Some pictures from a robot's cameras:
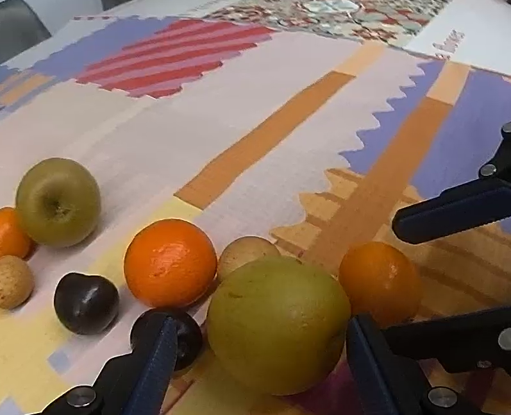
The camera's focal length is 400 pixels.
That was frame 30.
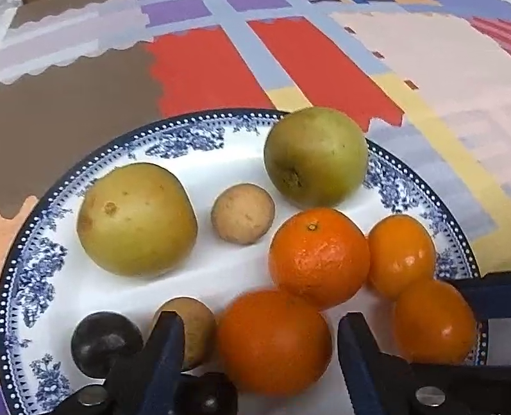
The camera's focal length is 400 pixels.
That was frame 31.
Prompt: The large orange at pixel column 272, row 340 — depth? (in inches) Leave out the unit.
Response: 4.6

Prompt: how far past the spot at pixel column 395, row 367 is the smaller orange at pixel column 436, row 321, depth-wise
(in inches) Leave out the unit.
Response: 1.3

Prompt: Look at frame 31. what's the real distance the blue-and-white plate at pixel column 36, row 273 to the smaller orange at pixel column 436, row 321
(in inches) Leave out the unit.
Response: 6.6

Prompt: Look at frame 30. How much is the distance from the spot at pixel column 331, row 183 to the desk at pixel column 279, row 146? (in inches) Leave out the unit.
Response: 1.9

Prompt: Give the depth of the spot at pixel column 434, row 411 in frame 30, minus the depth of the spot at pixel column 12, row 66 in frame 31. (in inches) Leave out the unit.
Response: -9.6

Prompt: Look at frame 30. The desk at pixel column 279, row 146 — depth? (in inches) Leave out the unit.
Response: 10.0

